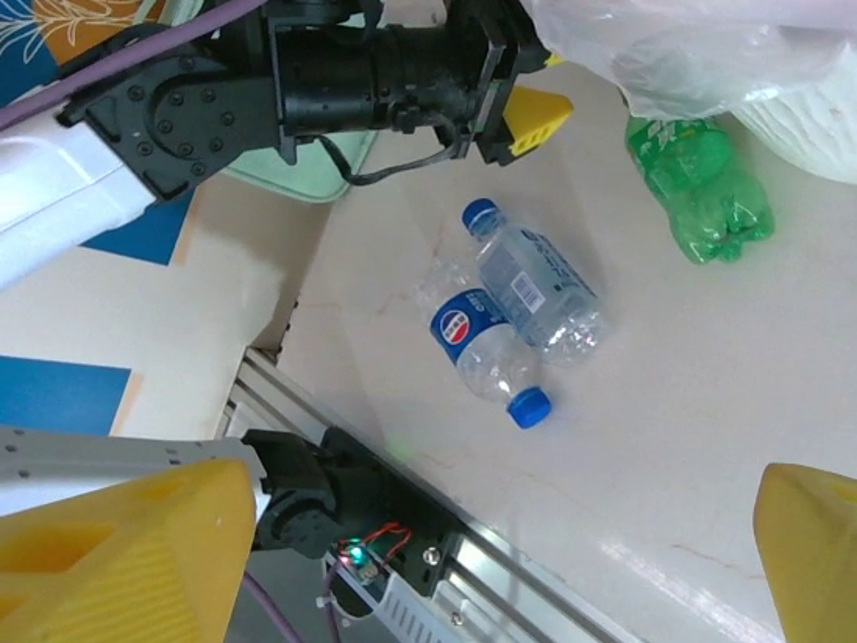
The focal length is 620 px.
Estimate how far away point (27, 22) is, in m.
0.548
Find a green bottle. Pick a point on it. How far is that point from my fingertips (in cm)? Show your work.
Where the fingertips would meet: pixel (505, 492), depth: about 9.4 cm
Green bottle: pixel (715, 203), depth: about 37.7 cm
Forward = object depth - fingertip depth = 37.7 - 9.4 = 28.3 cm
Right of the fingertips: about 13.4 cm
Down from the fingertips: about -7.7 cm
Total distance = sqrt(forward^2 + right^2 + down^2) = sqrt(28.3^2 + 13.4^2 + (-7.7)^2) = 32.2 cm
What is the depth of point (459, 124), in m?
0.366
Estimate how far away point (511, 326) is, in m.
0.477
